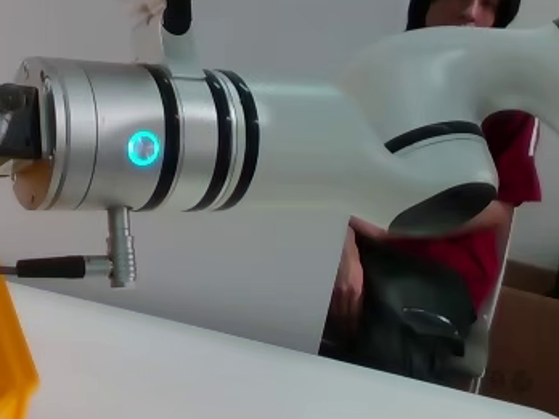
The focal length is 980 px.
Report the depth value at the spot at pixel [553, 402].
~272.7 centimetres.

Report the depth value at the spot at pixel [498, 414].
~74.0 centimetres.

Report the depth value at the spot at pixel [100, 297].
~80.4 centimetres.

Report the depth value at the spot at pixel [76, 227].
~79.5 centimetres.

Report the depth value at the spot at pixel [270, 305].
~80.5 centimetres.

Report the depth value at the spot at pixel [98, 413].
~59.5 centimetres.

